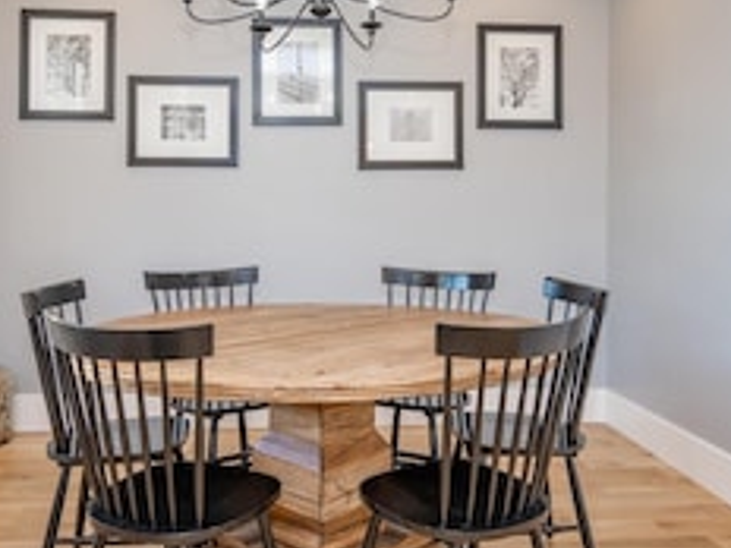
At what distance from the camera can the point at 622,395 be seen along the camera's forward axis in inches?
155

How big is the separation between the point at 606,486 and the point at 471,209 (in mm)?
1480

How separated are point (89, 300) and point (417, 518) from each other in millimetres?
2501

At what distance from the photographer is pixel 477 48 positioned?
12.8ft

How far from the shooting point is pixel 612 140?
3.99 meters

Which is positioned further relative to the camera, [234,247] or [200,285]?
[234,247]

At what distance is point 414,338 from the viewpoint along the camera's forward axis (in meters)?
2.29

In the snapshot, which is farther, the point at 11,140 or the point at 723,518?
the point at 11,140

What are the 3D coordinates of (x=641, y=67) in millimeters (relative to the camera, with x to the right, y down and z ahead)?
(1307, -994, 3683)

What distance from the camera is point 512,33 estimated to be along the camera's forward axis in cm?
391

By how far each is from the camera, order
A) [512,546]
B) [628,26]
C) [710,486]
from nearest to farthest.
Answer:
[512,546] < [710,486] < [628,26]

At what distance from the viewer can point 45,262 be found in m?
3.73

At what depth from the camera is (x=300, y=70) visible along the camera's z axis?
150 inches

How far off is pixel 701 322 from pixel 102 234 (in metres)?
2.74

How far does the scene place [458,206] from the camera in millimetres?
3945

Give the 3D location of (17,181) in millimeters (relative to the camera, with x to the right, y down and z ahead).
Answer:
(-1679, -459, 3689)

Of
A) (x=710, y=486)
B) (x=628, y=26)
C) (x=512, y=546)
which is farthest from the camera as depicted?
(x=628, y=26)

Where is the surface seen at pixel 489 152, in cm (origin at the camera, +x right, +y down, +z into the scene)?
(63, -63, 394)

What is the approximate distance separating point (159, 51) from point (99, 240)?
96 cm

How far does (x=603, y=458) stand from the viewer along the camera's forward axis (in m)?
3.51

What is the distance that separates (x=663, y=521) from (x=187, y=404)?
5.67 ft

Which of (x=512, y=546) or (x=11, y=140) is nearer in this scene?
(x=512, y=546)

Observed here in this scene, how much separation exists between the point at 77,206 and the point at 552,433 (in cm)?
274
